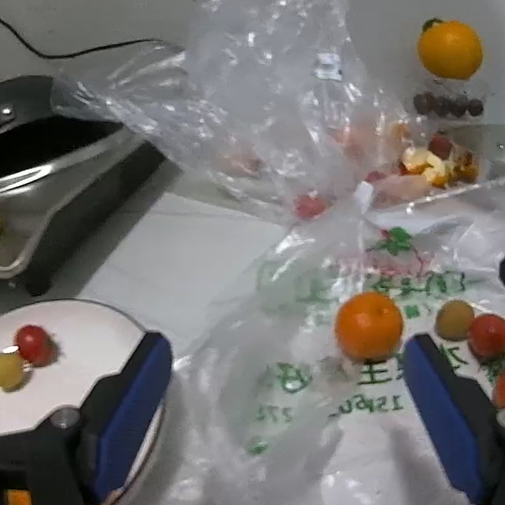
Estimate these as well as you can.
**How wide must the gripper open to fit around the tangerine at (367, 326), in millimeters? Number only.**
41

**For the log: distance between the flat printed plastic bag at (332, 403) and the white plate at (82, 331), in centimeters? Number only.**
16.2

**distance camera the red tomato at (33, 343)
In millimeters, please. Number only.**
205

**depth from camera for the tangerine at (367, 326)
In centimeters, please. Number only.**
21.1

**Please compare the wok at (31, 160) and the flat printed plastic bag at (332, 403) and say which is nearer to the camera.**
flat printed plastic bag

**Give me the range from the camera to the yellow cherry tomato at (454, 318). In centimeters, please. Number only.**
22.6

